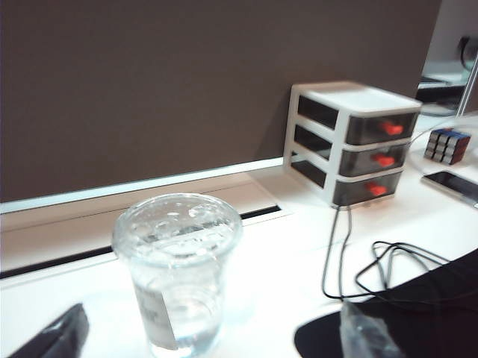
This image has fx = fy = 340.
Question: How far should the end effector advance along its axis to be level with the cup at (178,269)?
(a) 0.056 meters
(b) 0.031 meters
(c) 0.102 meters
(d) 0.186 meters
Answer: c

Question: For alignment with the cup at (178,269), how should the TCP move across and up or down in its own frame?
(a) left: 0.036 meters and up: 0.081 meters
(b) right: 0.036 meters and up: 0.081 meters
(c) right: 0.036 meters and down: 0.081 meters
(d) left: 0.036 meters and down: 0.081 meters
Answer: d

